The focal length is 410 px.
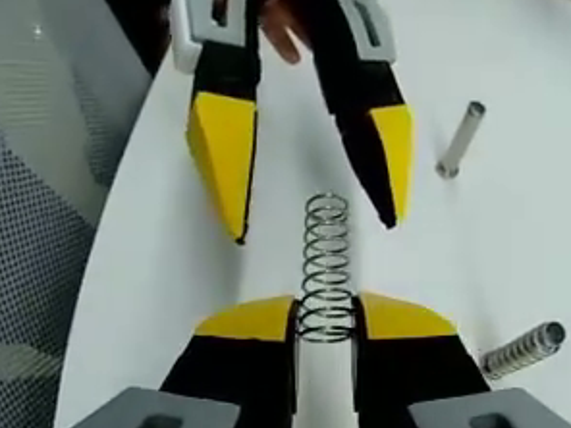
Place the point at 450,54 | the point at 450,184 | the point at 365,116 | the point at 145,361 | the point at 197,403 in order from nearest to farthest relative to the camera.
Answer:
the point at 197,403 → the point at 365,116 → the point at 145,361 → the point at 450,184 → the point at 450,54

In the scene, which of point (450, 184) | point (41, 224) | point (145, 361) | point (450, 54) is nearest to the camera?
point (145, 361)

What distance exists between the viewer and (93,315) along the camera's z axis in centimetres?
19.5

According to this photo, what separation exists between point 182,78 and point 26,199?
159 mm

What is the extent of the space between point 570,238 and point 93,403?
0.30 metres

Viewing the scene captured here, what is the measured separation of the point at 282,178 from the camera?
0.829 ft

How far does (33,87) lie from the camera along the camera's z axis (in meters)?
0.20

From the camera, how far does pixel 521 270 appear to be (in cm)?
21.9

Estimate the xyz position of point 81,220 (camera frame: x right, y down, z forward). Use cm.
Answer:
(-13.1, 1.0, 24.2)

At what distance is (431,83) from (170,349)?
0.28 metres

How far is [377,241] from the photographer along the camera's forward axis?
23.0cm

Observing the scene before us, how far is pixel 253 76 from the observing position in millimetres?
138

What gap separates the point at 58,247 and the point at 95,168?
6.2 centimetres

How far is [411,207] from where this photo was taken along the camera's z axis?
9.64 inches

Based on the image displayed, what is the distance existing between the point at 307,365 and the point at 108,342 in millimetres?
98

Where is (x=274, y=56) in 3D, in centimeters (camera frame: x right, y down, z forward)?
(-1.0, -13.1, 32.5)

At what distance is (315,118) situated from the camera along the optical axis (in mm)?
285

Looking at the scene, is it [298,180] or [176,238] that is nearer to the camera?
[176,238]

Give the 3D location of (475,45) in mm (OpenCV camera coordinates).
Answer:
(196, -166, 360)

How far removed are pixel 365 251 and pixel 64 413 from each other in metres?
0.18

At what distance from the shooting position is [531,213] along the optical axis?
0.24 meters

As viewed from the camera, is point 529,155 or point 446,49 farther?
point 446,49

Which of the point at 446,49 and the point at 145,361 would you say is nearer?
the point at 145,361
